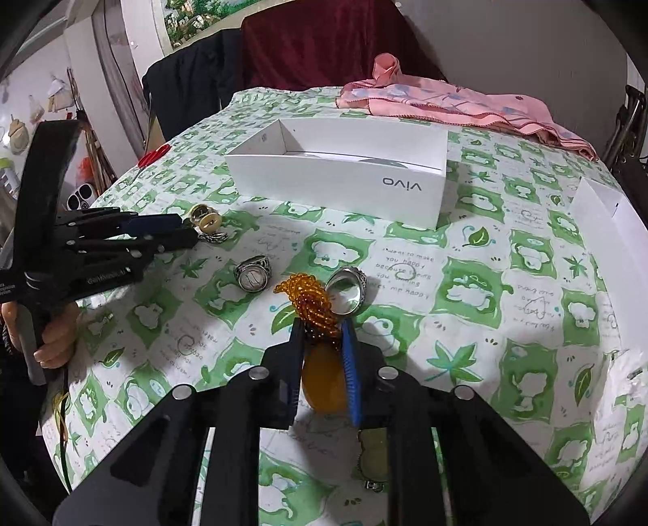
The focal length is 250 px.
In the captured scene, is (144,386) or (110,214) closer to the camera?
(144,386)

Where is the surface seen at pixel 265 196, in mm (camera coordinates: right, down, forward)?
(-52, -64, 219)

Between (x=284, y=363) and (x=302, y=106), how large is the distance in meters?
0.49

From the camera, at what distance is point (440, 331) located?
0.384 feet

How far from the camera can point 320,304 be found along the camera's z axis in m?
0.12

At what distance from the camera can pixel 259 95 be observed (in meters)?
0.56

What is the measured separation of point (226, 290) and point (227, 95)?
917 millimetres

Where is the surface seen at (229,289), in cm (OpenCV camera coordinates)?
(-6.1, 1.6, 15.6)

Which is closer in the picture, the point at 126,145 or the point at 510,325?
the point at 510,325

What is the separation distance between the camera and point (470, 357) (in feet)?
0.34

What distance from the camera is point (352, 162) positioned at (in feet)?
0.51

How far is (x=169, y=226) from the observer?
0.17 meters

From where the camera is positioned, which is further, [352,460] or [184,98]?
[184,98]

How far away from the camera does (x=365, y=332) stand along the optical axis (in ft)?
0.41

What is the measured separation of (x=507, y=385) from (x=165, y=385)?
18.8 centimetres

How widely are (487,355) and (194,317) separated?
17.4cm

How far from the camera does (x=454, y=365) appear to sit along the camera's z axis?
0.341 ft

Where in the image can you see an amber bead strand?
(310,304)
